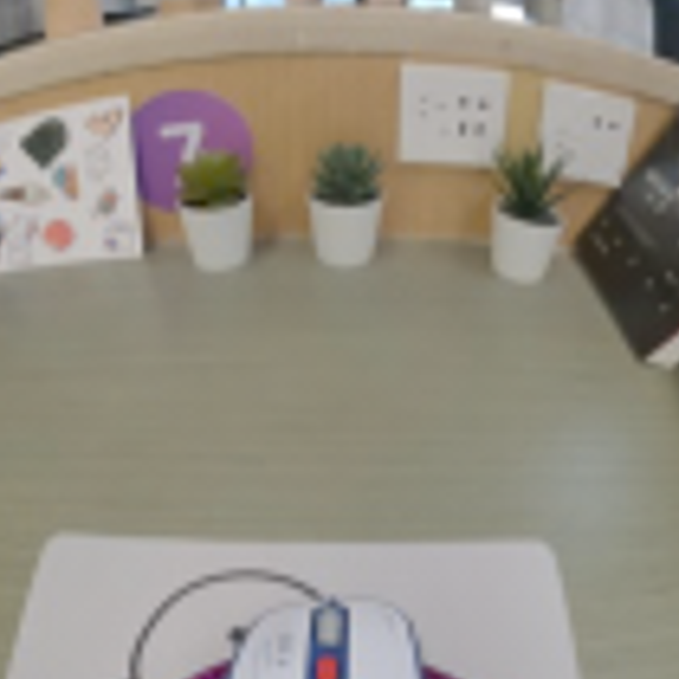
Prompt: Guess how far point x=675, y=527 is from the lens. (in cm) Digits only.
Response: 26.6

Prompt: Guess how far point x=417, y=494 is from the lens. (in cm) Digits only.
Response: 28.5

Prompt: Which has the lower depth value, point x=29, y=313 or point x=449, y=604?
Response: point x=449, y=604

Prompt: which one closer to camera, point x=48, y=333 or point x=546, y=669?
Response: point x=546, y=669

